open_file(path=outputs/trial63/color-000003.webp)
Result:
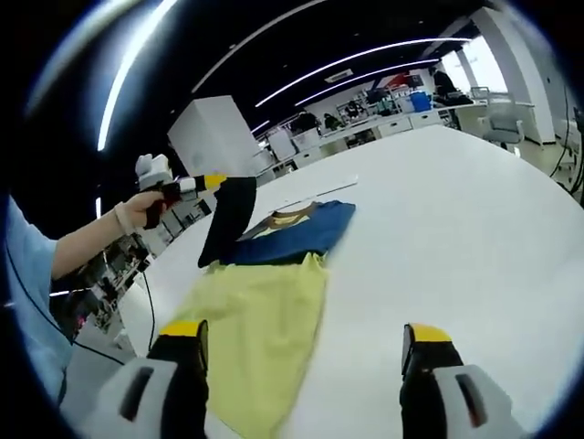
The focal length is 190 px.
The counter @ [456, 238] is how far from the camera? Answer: 171 mm
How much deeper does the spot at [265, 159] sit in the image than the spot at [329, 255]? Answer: 2326 mm
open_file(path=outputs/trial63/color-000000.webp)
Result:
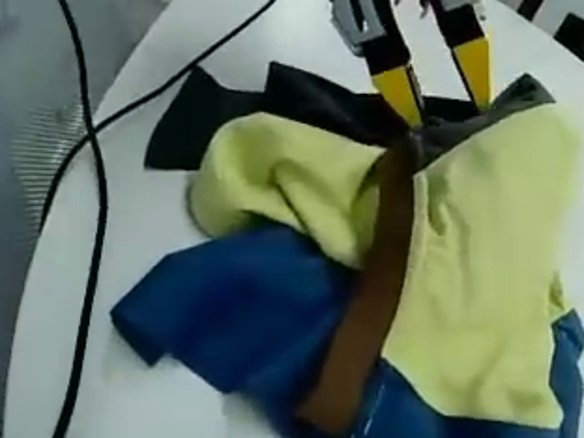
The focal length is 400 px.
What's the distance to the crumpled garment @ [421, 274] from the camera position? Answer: 155 mm
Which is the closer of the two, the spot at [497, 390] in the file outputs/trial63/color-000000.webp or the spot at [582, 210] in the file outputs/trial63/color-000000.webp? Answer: the spot at [497, 390] in the file outputs/trial63/color-000000.webp
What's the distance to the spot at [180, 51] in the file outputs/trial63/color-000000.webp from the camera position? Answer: 328 mm
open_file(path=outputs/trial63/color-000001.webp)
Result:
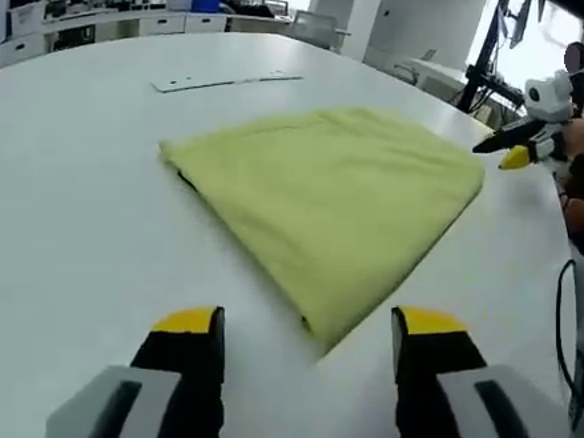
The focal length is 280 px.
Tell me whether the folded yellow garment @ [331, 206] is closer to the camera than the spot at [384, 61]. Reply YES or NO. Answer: YES
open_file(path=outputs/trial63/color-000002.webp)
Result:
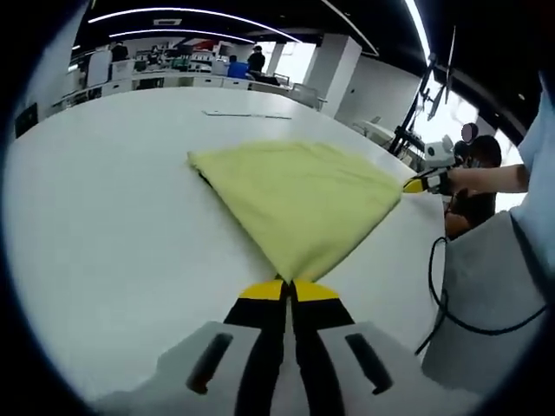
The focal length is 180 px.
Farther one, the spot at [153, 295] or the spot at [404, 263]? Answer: the spot at [404, 263]
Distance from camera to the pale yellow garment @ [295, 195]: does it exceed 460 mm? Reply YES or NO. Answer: NO
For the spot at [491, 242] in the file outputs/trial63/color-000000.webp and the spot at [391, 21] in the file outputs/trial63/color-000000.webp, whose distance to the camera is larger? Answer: the spot at [391, 21] in the file outputs/trial63/color-000000.webp
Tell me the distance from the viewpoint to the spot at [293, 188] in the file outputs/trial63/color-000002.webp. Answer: 214 mm
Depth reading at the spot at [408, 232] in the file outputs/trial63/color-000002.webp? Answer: 244 mm
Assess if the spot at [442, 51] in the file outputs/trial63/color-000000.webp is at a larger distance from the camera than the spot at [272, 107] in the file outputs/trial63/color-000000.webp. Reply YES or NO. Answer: YES
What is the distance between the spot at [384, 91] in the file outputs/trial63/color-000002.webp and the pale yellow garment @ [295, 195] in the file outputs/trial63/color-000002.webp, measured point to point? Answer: 5322 mm
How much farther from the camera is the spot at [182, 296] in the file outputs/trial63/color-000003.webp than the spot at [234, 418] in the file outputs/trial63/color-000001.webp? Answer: 303 mm
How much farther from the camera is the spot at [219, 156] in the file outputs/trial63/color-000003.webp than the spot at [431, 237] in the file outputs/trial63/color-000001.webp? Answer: 2392 mm
